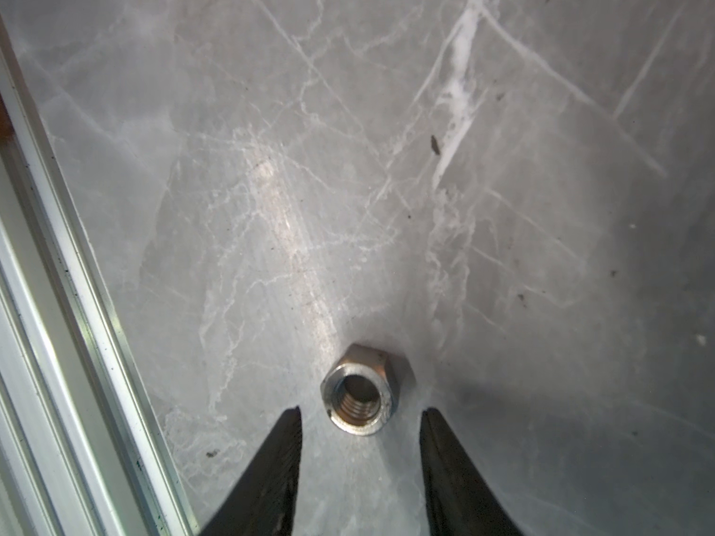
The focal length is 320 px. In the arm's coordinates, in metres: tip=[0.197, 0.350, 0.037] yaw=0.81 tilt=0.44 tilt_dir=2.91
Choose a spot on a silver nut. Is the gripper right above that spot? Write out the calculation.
Silver nut: pixel (359, 389)
Going straight down, the gripper lands at: (368, 393)
Offset right in the image ≈ -0.004 m
Offset up in the image ≈ -0.001 m
Image right, in the arm's axes = (cos(yaw), sin(yaw)) = (cos(0.81), sin(0.81)) = (0.689, 0.724)
Image up, in the arm's axes = (-sin(yaw), cos(yaw)) = (-0.724, 0.689)
Move = offset right * image right + offset up * image up = -0.004 * (0.689, 0.724) + (-0.001) * (-0.724, 0.689) = (-0.002, -0.004) m
Goal = tip + move = (0.197, 0.350) + (-0.002, -0.004) = (0.195, 0.346) m
Distance to move = sqrt((-0.002)^2 + (-0.004)^2) = 0.004 m
Lined up (within 0.02 m)? 0.004 < 0.02, so yes
